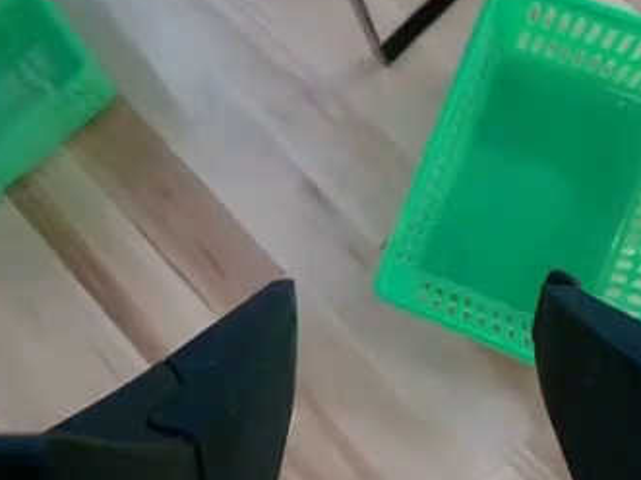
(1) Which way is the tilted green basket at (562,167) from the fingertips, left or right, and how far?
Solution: right: 9.1 centimetres
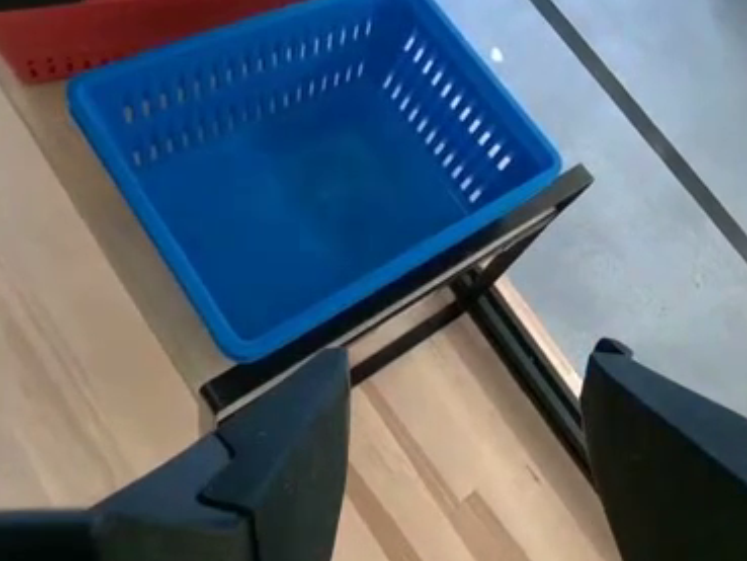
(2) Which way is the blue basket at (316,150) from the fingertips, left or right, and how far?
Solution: left: 5.8 centimetres
